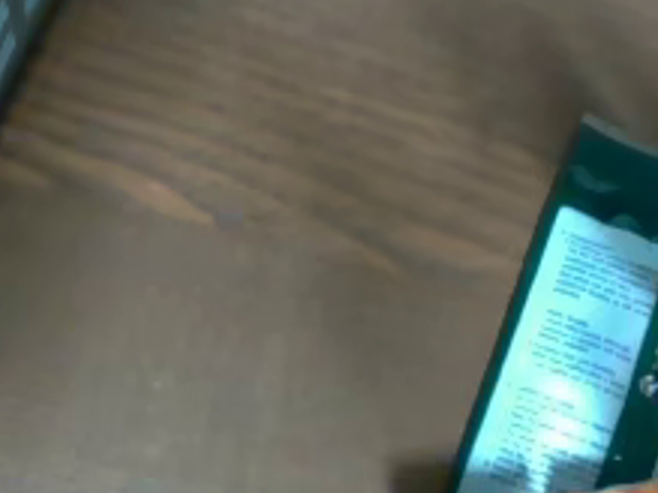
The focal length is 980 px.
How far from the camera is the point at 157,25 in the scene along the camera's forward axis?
43.1 cm

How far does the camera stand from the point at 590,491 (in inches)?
14.58

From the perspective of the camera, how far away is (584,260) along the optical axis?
399 millimetres

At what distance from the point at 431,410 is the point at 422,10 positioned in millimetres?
177

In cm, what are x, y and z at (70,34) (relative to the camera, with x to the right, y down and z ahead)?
(-9.9, -8.5, 42.8)

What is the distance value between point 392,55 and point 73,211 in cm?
14.3

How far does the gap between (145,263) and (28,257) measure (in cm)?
4.1

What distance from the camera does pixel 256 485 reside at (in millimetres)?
378

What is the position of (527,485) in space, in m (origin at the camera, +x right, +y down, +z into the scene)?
(0.076, 0.092, 0.370)

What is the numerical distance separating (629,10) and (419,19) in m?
0.10

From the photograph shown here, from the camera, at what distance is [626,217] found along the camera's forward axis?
1.334ft

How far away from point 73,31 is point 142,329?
0.13 metres

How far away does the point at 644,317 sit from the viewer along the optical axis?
39.0 cm

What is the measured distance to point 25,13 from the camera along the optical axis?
0.39 metres

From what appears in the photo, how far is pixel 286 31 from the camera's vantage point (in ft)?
1.42

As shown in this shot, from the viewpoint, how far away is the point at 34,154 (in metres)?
0.41

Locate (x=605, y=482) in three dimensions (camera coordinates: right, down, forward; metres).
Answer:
(0.108, 0.093, 0.371)

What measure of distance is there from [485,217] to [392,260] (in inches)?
1.72
